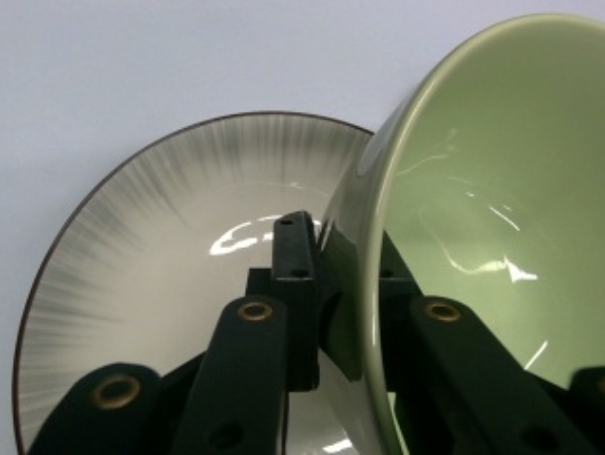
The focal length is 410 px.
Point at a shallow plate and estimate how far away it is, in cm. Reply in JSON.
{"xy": [164, 237], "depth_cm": 16.7}
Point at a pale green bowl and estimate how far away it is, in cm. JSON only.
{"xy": [516, 178], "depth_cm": 16.6}
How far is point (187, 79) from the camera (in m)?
0.203
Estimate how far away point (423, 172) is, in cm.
16.5
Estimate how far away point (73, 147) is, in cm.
18.3
